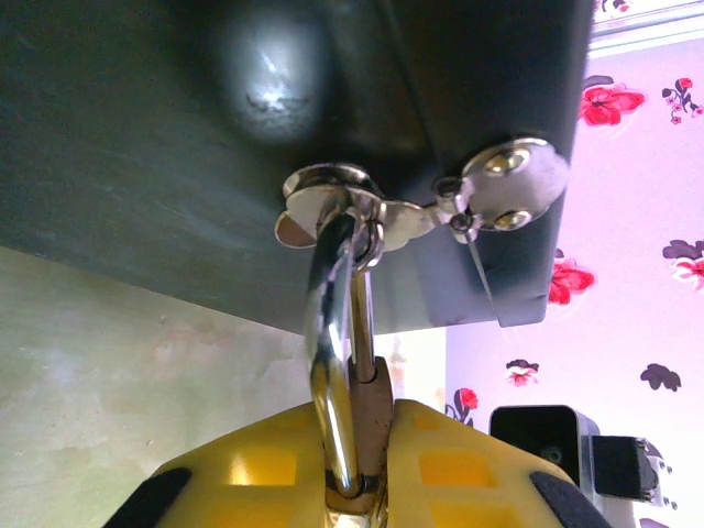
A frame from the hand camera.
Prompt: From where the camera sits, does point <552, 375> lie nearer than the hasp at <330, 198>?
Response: no

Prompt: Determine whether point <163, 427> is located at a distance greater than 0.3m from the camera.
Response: no

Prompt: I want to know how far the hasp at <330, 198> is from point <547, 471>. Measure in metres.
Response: 0.052

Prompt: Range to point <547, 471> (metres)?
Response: 0.064

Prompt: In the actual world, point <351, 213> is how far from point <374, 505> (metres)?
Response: 0.049

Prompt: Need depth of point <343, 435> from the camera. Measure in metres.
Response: 0.066

